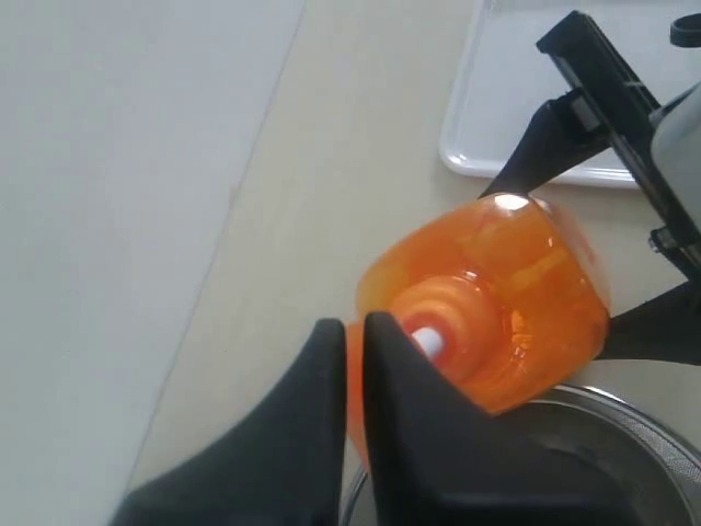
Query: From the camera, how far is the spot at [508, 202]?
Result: Estimated at 22 cm.
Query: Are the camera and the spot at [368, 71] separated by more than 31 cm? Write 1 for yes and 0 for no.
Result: 1
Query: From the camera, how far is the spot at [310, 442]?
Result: It's about 7 cm away.
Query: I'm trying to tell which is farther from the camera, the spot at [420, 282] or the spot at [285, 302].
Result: That's the spot at [285, 302].
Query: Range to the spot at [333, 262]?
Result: Estimated at 42 cm.
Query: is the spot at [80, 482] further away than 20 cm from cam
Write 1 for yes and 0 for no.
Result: 1
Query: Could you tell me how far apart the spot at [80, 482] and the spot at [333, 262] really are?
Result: Looks like 24 cm.
